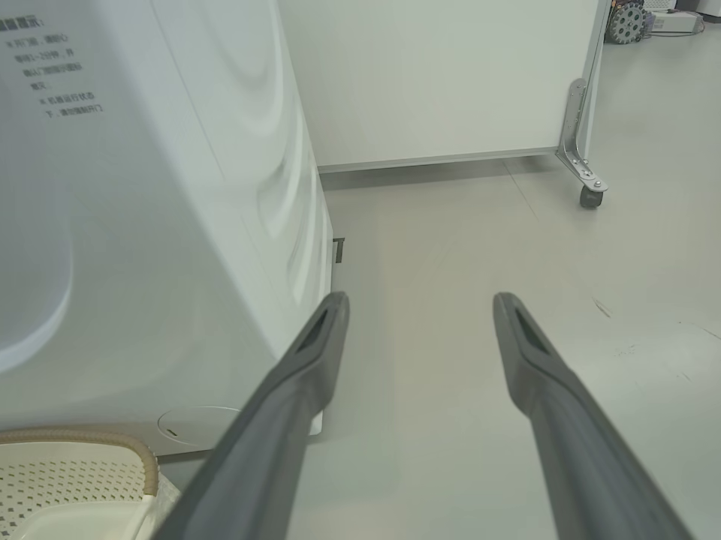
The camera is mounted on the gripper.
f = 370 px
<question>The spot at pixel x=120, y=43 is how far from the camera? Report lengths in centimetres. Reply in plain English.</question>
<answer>19.4 cm, roughly.</answer>
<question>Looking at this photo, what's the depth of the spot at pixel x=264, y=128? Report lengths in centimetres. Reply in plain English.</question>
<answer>Around 40.4 cm.</answer>
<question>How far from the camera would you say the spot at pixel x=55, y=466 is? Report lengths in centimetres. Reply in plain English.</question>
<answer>Close to 40.4 cm.</answer>
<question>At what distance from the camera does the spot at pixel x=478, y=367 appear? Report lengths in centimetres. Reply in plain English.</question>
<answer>It's roughly 51.4 cm from the lens.</answer>
